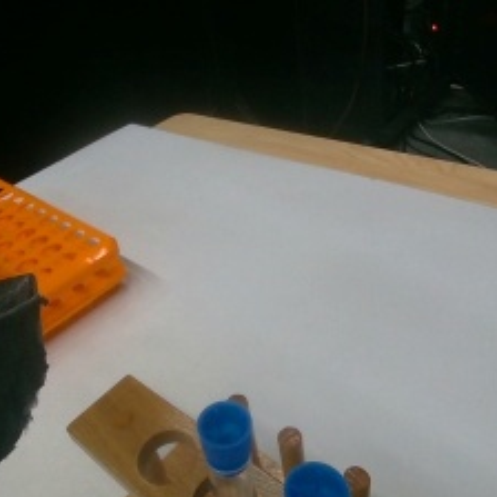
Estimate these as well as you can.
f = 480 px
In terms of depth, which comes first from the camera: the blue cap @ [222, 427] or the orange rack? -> blue cap
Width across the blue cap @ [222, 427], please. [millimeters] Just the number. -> 15
